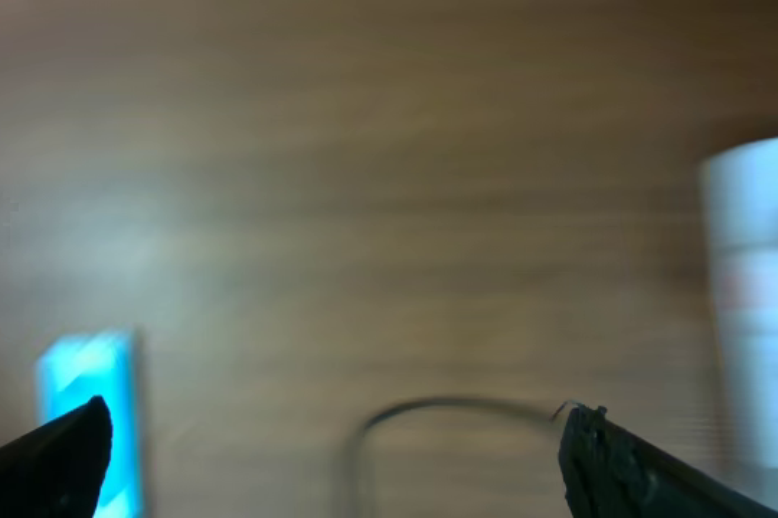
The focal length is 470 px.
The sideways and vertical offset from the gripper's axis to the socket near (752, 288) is 214 mm right and 42 mm down.
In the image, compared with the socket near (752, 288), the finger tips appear lower.
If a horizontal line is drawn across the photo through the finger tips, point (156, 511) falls below it.
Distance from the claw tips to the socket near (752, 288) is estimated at 260 mm.
